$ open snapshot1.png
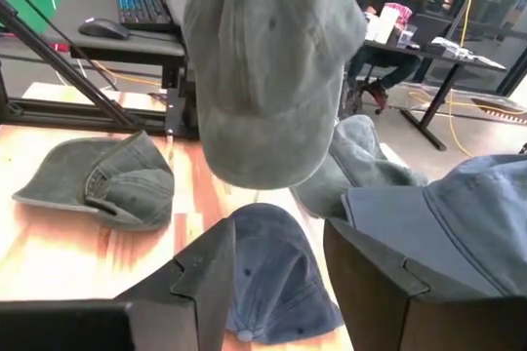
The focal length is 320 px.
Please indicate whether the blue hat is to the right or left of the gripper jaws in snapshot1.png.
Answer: right
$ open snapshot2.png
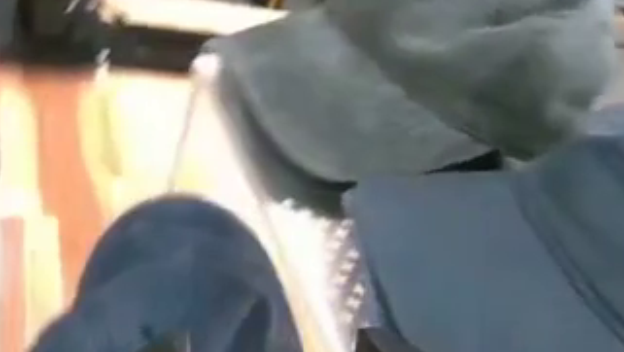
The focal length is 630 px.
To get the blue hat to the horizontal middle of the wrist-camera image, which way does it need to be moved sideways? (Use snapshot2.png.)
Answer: right
